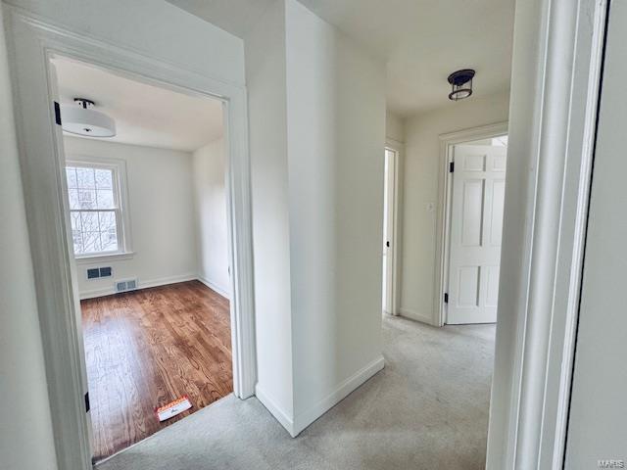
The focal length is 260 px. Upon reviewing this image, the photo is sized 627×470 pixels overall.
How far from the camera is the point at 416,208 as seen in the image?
2.90 meters

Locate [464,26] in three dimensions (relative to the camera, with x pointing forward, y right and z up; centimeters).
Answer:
(149, 87, 120)

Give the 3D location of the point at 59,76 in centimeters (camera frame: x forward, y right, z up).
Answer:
(200, -198, 123)

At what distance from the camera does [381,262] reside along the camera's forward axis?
6.68 feet

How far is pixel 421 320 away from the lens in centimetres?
294

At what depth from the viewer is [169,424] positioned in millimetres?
1609

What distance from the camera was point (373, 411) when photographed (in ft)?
5.49

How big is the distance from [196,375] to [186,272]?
307 centimetres

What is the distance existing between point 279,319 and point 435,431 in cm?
113

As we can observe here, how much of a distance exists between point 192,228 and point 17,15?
407 cm

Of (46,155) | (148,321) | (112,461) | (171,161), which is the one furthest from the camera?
(171,161)

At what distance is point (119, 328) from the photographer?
2.91 m

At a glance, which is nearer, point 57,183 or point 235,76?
point 57,183

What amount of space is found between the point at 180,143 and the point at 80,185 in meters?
1.52

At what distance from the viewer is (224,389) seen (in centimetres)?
194

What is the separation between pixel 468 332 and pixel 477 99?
2.32 meters

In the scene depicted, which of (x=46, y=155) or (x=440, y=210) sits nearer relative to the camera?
(x=46, y=155)

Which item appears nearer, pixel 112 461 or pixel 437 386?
pixel 112 461

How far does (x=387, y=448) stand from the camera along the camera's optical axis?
55.7 inches

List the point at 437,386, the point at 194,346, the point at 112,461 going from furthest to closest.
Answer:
the point at 194,346
the point at 437,386
the point at 112,461

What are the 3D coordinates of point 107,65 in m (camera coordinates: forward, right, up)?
(1.19, -0.96, 0.79)

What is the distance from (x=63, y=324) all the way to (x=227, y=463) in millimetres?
1055

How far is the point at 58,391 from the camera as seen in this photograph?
44.9 inches
